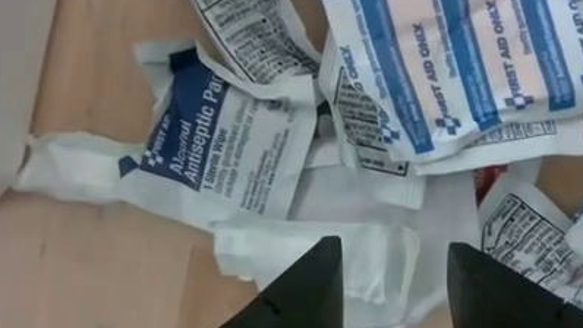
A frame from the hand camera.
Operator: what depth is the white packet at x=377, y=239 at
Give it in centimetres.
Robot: Estimated at 13cm.
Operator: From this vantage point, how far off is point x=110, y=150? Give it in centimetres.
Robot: I'd say 14cm.
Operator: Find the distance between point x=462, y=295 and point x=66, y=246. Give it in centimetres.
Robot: Just about 11cm.
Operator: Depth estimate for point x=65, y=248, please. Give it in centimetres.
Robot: Estimated at 15cm.
